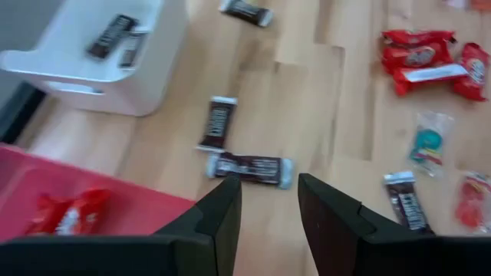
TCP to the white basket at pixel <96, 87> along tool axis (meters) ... 0.139
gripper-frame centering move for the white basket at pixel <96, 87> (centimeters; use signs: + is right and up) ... (-15.4, 2.3)
